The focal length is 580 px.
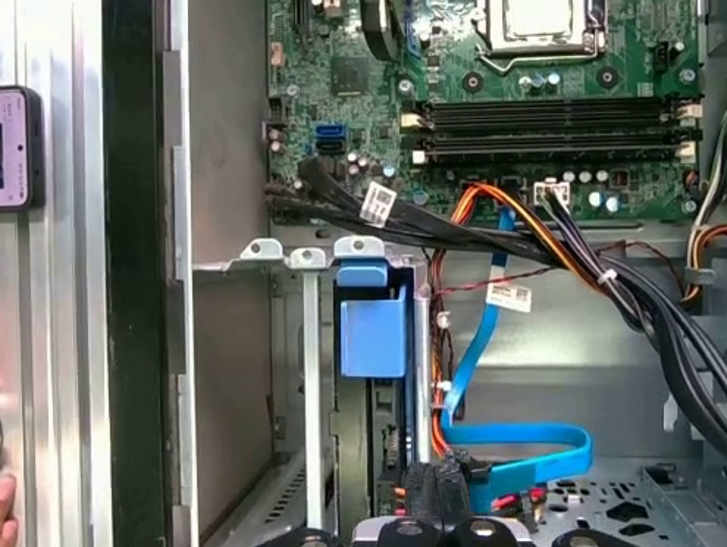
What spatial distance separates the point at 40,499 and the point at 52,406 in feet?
0.205

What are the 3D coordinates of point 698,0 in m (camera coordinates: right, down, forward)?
(0.189, -0.154, 0.312)

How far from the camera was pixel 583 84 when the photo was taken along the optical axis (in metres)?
0.316

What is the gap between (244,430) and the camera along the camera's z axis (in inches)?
12.07

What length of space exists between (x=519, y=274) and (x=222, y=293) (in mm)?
149

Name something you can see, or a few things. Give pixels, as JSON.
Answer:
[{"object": "blue cable", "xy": [527, 434]}]

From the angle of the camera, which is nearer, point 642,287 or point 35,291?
point 642,287

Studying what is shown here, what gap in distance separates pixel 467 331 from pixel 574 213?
3.68 inches

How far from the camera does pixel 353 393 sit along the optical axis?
0.673 ft

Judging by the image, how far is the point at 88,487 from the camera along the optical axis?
0.393 m

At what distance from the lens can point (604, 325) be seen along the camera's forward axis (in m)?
0.338

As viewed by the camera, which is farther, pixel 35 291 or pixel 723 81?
pixel 35 291

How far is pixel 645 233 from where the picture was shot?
1.060 ft

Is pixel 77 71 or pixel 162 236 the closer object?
pixel 162 236

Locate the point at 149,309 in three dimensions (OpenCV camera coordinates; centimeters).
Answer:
(-6.9, 1.2, 19.3)

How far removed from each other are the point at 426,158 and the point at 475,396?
0.477 feet

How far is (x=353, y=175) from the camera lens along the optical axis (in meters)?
0.335

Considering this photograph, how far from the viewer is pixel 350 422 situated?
206mm
